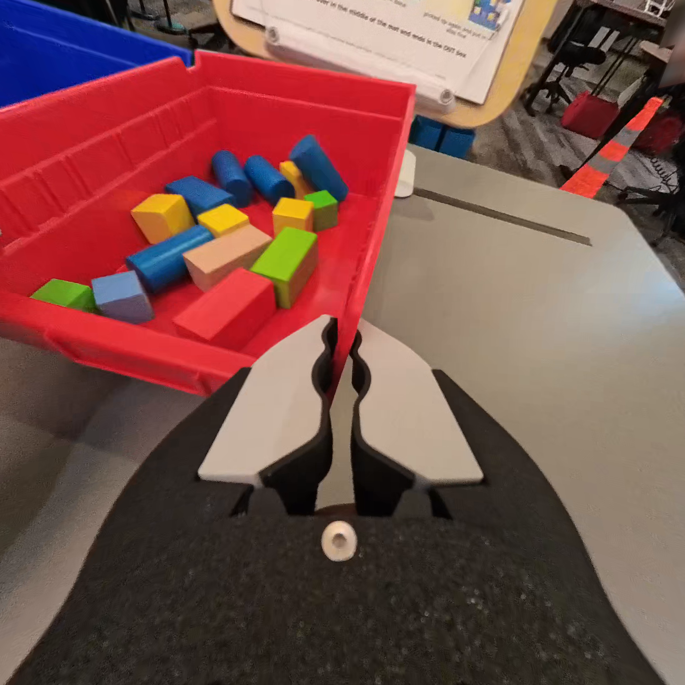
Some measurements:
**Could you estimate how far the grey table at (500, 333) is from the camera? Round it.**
32 cm.

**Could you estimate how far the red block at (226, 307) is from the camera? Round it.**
18 cm.

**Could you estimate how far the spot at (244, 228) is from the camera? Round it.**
23 cm.

